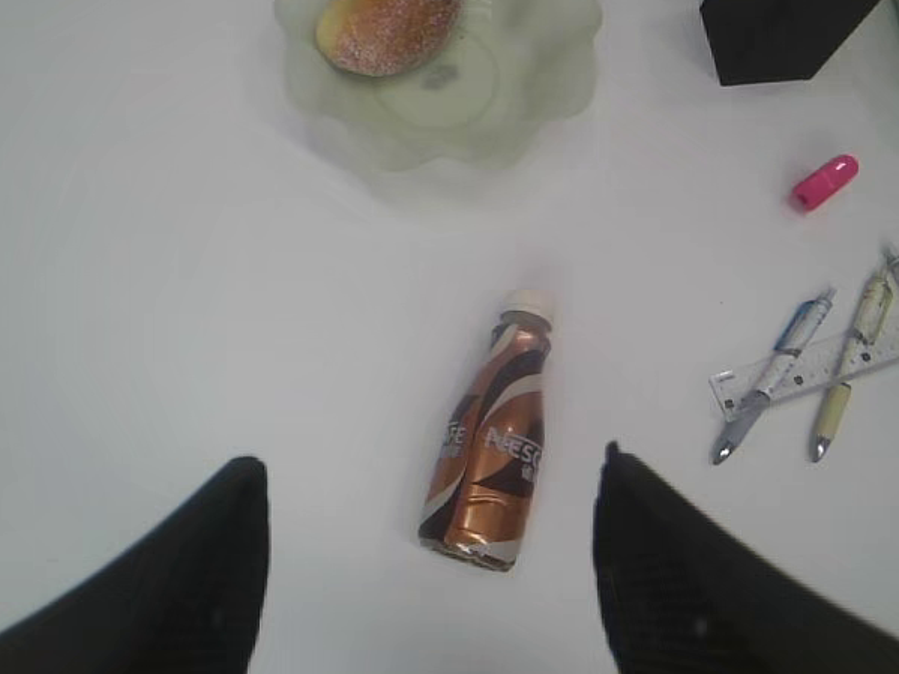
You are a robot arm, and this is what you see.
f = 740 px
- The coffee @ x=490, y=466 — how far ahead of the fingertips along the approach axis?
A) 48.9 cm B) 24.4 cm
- B
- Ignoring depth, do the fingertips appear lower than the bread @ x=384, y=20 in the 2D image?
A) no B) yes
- B
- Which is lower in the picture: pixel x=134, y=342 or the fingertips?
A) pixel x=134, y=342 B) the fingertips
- B
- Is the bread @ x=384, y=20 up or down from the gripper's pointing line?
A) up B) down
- A
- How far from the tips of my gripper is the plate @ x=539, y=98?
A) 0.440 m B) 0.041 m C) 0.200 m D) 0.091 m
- A
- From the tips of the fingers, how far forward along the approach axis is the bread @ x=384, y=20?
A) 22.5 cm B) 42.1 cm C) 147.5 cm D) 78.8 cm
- B
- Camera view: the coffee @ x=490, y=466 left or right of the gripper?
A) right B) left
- A
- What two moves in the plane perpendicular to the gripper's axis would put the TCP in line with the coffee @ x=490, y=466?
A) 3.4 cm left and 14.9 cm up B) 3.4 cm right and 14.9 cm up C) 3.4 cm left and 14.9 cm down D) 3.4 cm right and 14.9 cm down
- D
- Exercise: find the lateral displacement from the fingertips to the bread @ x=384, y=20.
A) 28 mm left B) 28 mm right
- A
